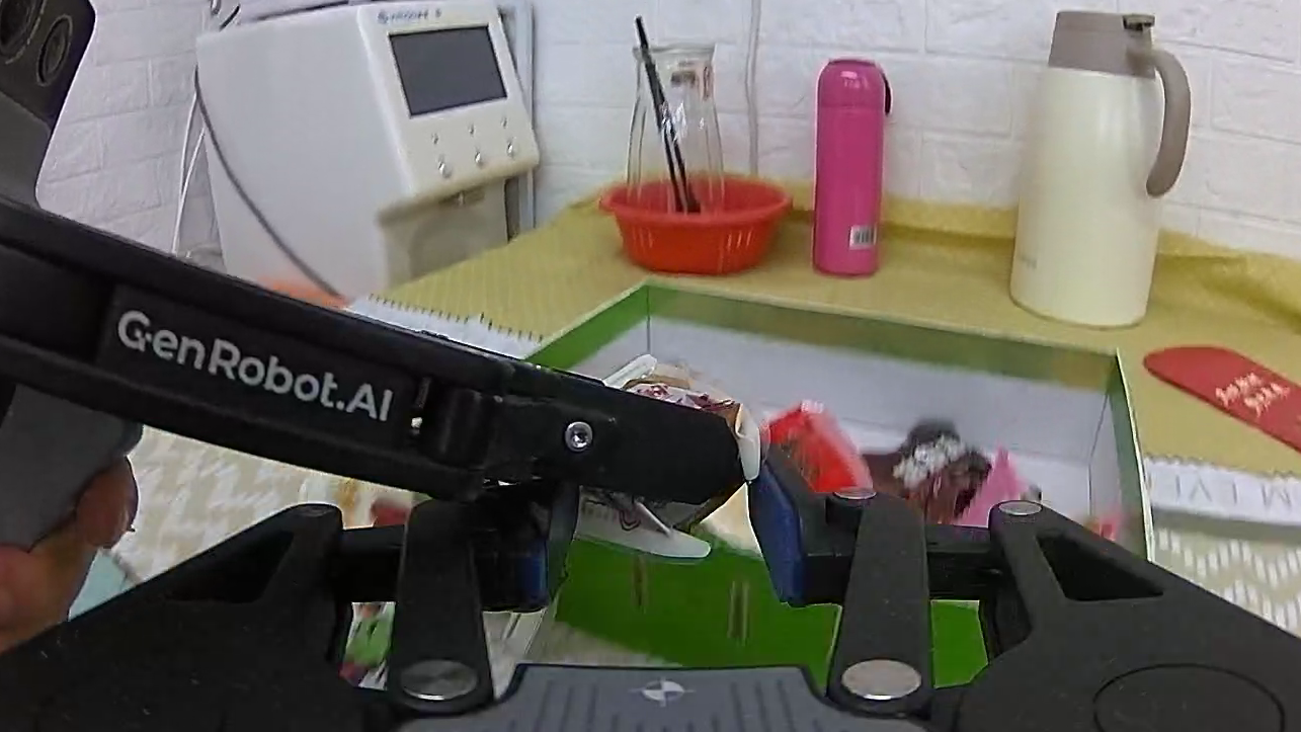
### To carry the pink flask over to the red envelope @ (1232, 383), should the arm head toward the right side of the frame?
Yes

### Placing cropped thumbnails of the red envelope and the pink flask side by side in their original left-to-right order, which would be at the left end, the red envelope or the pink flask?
The pink flask

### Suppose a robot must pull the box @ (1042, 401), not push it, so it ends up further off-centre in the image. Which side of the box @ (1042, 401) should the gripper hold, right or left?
Right

